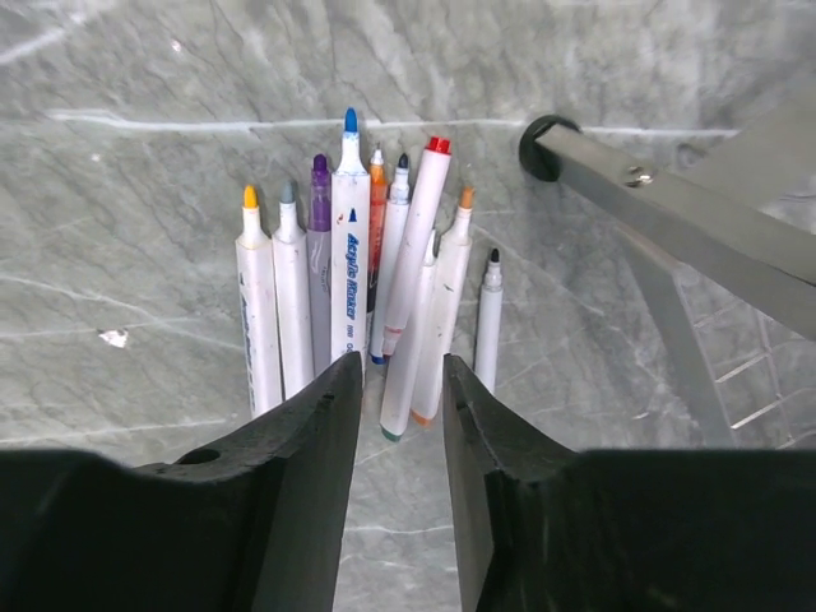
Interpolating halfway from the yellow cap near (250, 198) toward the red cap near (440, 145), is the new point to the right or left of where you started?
right
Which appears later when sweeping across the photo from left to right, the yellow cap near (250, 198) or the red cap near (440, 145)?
the red cap
